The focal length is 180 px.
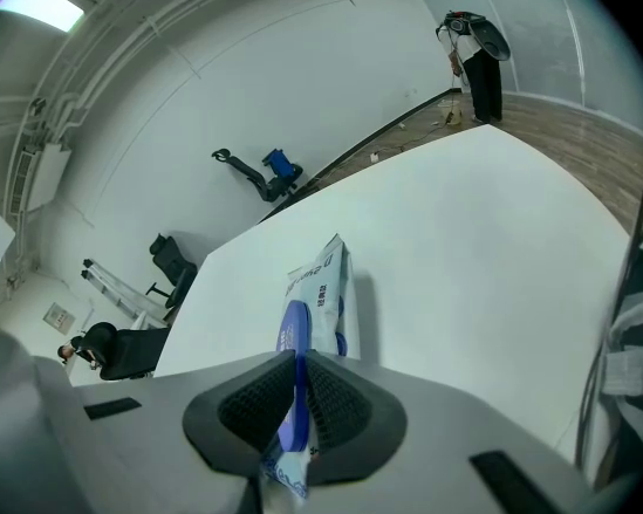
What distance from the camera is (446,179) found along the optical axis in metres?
0.23

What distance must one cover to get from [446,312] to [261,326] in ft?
0.78

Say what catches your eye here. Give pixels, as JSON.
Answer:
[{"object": "lid", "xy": [294, 333]}]

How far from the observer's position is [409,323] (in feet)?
0.51

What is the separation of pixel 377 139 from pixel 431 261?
109.90 inches

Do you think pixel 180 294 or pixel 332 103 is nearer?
pixel 180 294

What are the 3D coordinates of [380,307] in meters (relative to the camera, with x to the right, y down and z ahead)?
(0.063, 0.053, 0.180)

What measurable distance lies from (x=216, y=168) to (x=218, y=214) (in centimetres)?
60.7

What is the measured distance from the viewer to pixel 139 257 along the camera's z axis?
182.9 centimetres

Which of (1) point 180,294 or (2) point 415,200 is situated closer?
(2) point 415,200

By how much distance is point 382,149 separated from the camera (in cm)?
203.6

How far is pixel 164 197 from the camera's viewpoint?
1680 millimetres

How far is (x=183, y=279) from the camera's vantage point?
3.248 ft

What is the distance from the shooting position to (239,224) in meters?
2.26

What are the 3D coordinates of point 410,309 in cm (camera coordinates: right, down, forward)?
(8.8, 5.1, 16.2)

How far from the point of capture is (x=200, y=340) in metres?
0.30

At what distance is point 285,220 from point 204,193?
2.15 meters

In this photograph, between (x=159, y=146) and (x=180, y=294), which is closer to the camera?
(x=180, y=294)
